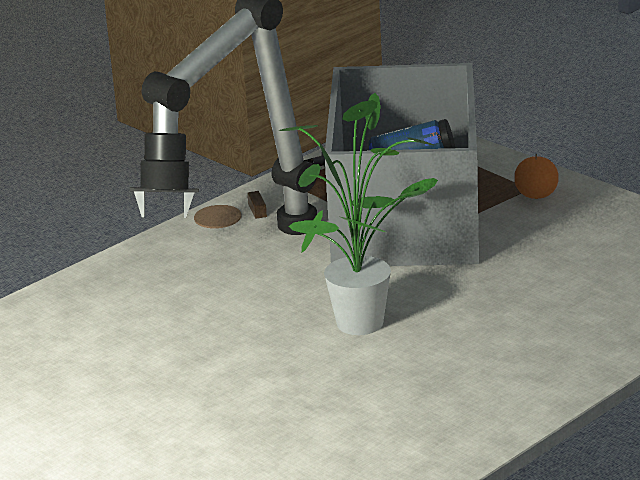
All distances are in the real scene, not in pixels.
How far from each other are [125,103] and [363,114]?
280.5 cm

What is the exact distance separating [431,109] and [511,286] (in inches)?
19.18

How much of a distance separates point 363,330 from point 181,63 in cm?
54.6

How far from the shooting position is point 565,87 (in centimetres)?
602.3

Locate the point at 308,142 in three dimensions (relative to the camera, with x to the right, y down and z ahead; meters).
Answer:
(-0.033, -0.277, 5.713)

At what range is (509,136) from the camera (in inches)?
226.00

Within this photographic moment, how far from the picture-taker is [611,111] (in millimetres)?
5854

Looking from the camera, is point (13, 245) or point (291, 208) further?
point (13, 245)

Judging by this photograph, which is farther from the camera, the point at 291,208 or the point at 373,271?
the point at 291,208

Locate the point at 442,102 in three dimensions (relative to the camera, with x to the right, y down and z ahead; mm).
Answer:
(230, -259, 3784)

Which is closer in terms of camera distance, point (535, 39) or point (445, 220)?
point (445, 220)

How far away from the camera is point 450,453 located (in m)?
3.012

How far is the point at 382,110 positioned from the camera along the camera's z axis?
3.797 metres

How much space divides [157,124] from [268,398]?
1.729 feet

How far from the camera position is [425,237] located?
11.495 ft

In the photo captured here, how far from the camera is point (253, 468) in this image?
300.4 centimetres

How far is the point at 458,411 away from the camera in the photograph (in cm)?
311.2

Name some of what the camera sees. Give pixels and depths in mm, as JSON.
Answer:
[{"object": "block", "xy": [257, 204], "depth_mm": 3715}]
